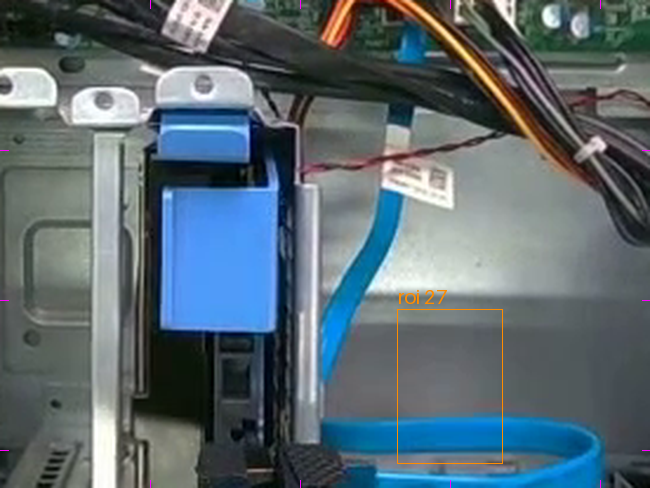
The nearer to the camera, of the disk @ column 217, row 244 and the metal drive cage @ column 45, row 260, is the disk.
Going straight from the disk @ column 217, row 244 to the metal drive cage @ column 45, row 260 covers 16.8 centimeters.
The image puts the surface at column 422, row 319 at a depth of 34.4 centimeters.
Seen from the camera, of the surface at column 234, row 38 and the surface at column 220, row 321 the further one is the surface at column 234, row 38.
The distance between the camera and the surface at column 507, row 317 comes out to 34.7 centimeters.
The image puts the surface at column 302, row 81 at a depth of 25.1 centimeters.
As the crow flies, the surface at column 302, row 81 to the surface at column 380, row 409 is 14.2 centimeters.
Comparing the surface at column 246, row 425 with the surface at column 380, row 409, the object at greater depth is the surface at column 380, row 409.
